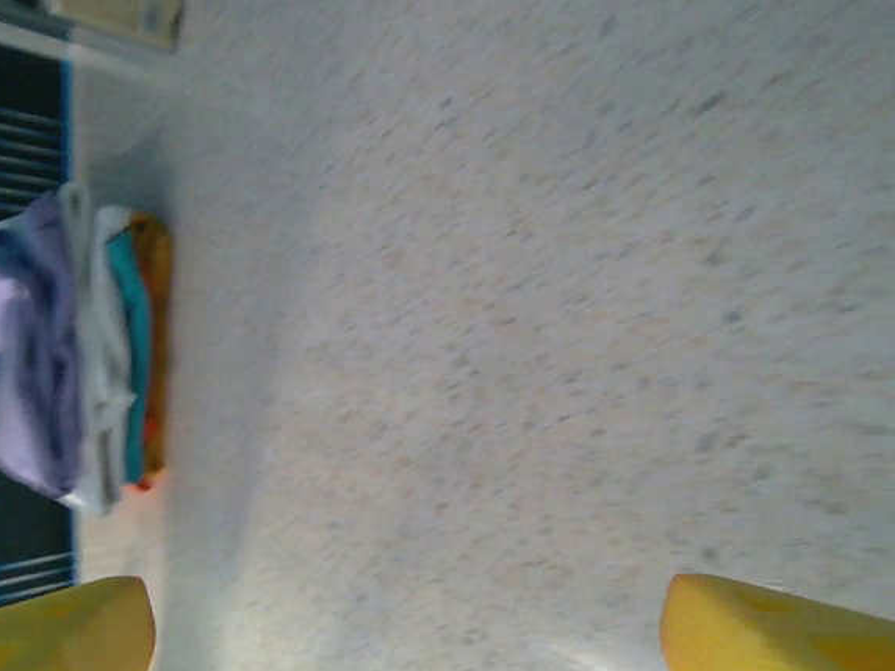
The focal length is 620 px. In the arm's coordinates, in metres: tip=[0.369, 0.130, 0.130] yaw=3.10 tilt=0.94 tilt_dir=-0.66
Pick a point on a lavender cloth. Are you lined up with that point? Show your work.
Lavender cloth: pixel (13, 271)
Where the gripper would land if it went straight down: (719, 506)
Gap right in the image ≈ -0.403 m
Gap up in the image ≈ 0.119 m
Image right, in the arm's axes = (cos(yaw), sin(yaw)) = (cos(3.10), sin(3.10)) = (-0.999, 0.042)
Image up, in the arm's axes = (-sin(yaw), cos(yaw)) = (-0.042, -0.999)
Move = gap right * image right + gap up * image up = -0.403 * (-0.999, 0.042) + 0.119 * (-0.042, -0.999) = (0.398, -0.136) m
Target = tip + move = (0.369, 0.130) + (0.398, -0.136) = (0.767, -0.006) m
Distance to move = sqrt(0.398^2 + (-0.136)^2) = 0.421 m
Lined up (within 0.02 m)? 0.421 >= 0.02, so no
